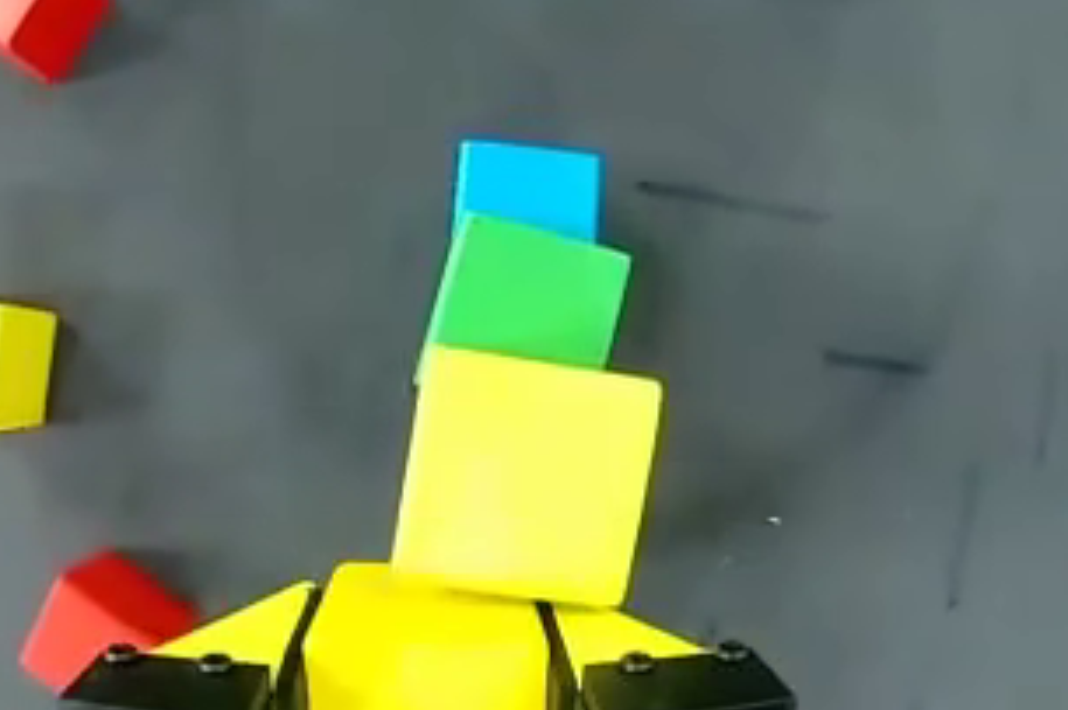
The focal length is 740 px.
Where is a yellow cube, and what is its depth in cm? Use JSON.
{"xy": [526, 452], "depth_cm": 8.8}
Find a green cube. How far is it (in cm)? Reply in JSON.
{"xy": [526, 295], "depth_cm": 11.8}
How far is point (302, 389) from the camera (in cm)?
17.7
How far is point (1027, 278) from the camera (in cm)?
18.1
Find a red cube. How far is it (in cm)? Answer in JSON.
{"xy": [29, 1], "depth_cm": 15.1}
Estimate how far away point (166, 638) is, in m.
0.15
